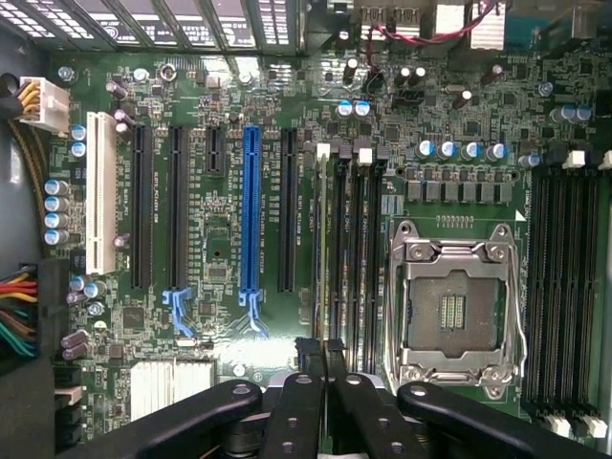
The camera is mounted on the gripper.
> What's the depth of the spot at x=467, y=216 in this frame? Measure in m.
About 0.217 m
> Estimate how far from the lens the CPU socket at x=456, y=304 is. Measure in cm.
About 21.6 cm
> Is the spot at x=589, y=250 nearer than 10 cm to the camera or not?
No
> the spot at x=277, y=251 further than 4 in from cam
Yes
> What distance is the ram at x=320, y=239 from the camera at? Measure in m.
About 0.215 m
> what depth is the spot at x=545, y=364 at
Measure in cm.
About 21.6 cm
